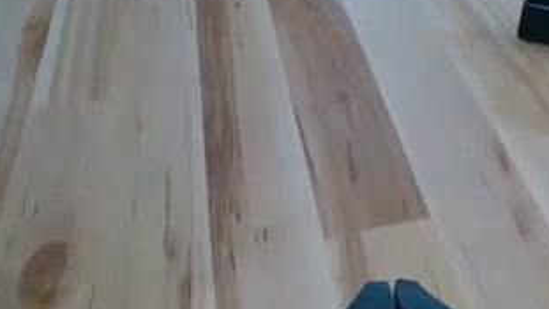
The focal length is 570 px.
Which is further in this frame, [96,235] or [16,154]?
[16,154]

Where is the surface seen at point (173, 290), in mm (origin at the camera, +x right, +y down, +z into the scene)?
(-37, 51, 216)

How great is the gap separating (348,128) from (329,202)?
46mm

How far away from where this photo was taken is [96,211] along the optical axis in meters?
0.251

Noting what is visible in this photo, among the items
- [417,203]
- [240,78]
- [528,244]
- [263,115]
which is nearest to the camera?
[528,244]

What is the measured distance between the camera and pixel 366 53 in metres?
0.310

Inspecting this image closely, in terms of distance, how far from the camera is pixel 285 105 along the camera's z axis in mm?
287

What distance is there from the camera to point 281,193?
244 mm

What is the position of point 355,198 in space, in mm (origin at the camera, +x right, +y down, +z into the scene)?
(34, 18, 236)

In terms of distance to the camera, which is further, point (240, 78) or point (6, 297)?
point (240, 78)

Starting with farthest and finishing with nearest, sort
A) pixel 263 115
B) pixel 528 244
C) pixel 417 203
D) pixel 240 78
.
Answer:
pixel 240 78 > pixel 263 115 > pixel 417 203 > pixel 528 244

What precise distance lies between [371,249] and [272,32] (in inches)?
6.41

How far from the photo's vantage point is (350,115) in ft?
0.900

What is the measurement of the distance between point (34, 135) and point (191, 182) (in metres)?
0.090

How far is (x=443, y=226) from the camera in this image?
219mm

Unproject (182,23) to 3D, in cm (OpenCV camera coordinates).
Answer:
(-5.2, -7.6, 35.4)

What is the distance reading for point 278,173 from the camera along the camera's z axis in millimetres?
253

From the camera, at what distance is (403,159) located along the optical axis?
24.9cm

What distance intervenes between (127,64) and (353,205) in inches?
6.38

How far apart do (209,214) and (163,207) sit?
0.83 inches

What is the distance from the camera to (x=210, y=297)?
211 millimetres

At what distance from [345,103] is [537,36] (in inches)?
4.38
